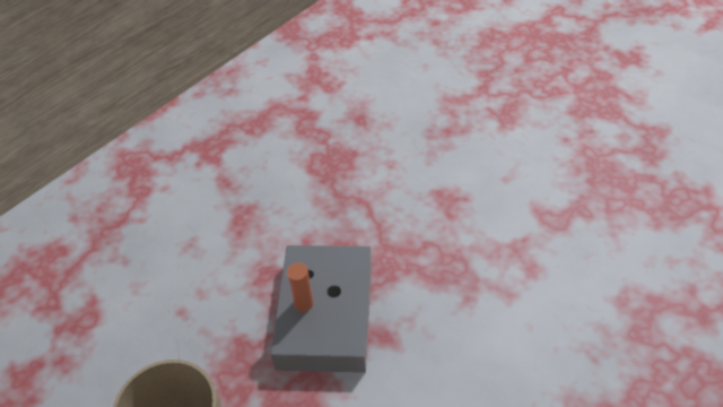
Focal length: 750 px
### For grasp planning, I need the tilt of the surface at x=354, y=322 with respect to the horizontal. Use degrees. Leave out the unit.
0

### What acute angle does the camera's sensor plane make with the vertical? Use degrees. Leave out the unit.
50

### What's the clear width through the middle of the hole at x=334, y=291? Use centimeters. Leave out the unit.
0.9

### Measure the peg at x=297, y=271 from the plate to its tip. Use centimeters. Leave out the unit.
3.3

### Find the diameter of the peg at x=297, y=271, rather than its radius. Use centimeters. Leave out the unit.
1.1

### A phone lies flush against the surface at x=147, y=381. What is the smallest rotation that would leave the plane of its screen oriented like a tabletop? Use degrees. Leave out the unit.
89

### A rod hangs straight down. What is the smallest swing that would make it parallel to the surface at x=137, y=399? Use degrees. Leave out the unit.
2

